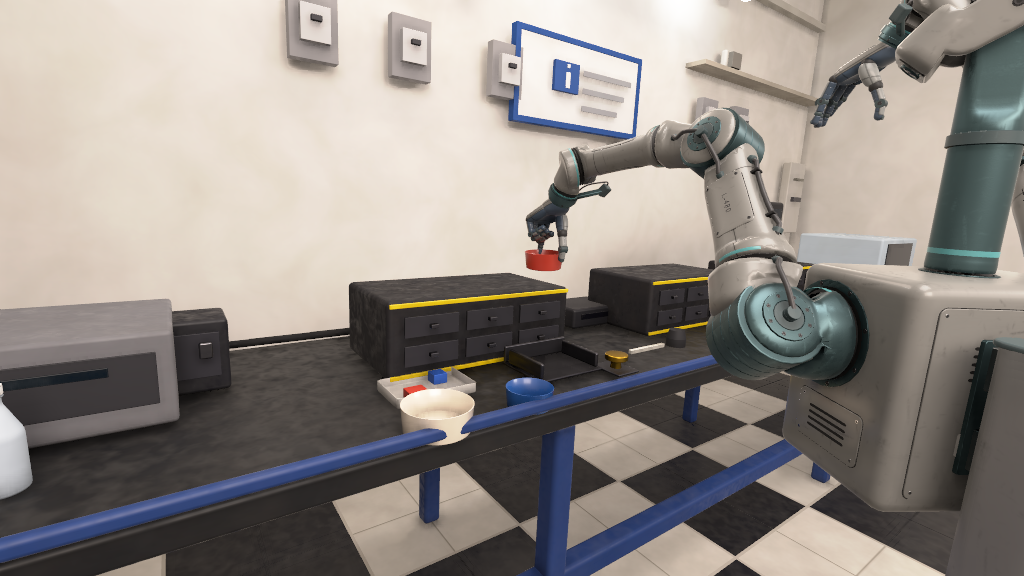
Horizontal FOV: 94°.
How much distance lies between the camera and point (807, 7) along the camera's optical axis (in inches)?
155.97

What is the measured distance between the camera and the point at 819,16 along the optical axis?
4095 mm

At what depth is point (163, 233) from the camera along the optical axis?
1738mm

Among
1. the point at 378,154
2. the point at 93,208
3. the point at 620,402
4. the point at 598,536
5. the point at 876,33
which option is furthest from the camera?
the point at 876,33

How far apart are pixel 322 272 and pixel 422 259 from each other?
0.473 m

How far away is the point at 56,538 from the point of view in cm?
64.1

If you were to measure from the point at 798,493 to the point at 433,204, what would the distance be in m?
2.242

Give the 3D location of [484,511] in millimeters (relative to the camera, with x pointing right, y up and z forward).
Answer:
(-118, -963, 2060)

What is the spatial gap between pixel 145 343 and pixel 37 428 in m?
0.218

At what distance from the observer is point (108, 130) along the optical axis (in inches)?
63.16

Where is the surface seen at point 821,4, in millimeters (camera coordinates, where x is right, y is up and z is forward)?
(2640, 2418, 4080)

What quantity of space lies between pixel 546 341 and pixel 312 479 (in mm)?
842

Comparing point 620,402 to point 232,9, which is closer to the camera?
point 620,402

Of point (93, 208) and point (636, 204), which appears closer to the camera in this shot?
point (93, 208)

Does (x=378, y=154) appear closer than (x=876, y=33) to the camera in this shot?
Yes

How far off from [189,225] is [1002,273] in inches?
85.17

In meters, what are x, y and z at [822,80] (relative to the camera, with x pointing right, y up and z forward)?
(2.691, 1.799, 4.146)

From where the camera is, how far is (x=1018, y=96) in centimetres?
48.5

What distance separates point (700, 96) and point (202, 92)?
3006mm

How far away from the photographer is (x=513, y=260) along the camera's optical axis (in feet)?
8.747

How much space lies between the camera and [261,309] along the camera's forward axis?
196.8cm

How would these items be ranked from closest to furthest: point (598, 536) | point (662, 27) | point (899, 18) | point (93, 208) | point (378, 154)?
point (899, 18)
point (598, 536)
point (93, 208)
point (378, 154)
point (662, 27)

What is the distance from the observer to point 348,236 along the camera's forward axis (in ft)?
6.960
